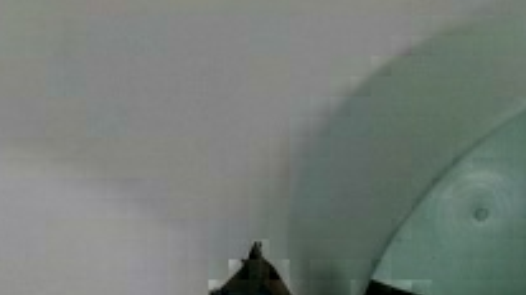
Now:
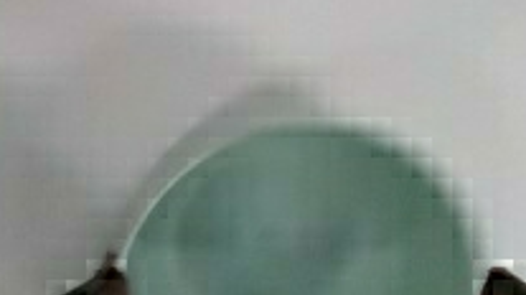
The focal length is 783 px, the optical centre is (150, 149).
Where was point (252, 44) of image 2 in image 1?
out of view
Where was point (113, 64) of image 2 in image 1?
out of view
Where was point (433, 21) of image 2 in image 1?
out of view
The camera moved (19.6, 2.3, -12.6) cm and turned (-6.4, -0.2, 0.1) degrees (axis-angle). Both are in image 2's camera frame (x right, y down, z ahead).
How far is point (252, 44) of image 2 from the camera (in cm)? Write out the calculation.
Same point in image 1: out of view, so can't triangulate
Depth ≈ 30.0 cm
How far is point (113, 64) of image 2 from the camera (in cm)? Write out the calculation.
Same point in image 1: out of view, so can't triangulate
Depth ≈ 29.9 cm
